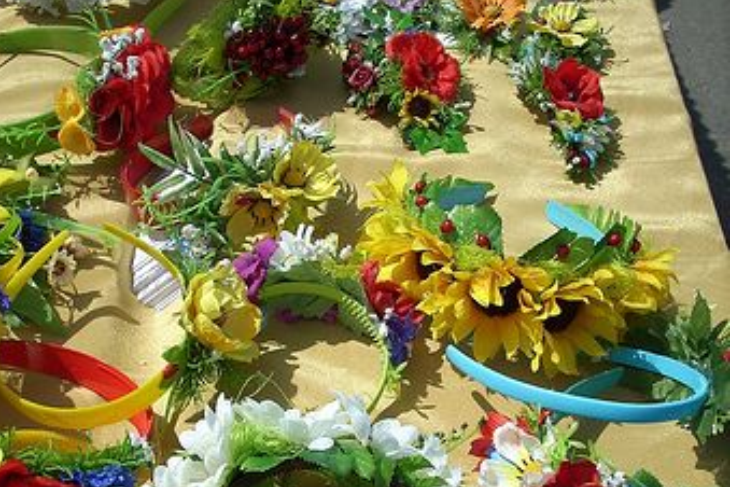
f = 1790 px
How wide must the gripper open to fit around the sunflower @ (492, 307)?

67 mm.

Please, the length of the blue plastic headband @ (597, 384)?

146 mm.

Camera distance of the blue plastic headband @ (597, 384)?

1048 mm.

